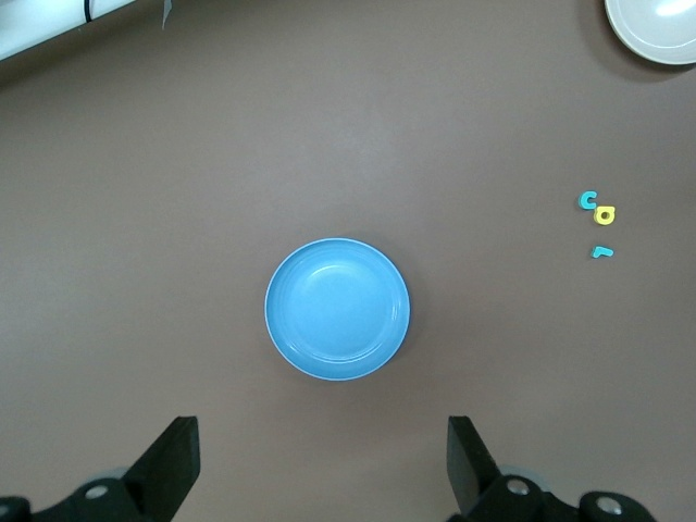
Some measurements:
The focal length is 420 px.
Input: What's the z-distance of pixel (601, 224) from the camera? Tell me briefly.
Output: Relative to the camera, pixel (601, 224) sits at a depth of 0.57 metres.
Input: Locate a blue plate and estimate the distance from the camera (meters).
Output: (336, 311), 0.59 metres
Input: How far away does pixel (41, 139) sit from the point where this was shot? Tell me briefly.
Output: The range from the camera to pixel (41, 139) is 0.59 metres.
